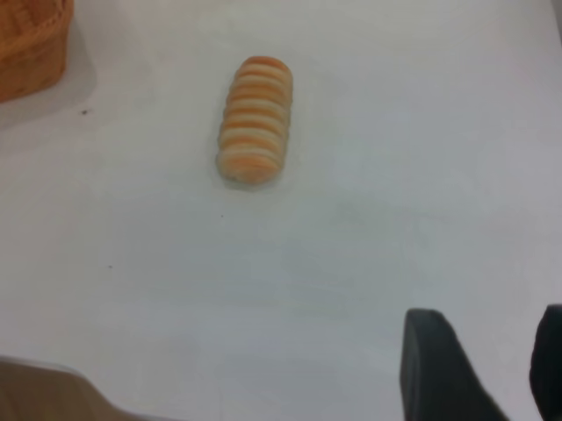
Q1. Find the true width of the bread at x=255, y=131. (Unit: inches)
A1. 2.4in

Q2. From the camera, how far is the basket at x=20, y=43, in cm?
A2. 45.3cm

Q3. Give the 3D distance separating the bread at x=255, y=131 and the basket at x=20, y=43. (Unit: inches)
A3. 8.2in

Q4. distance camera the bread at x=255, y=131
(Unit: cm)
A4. 48.5cm

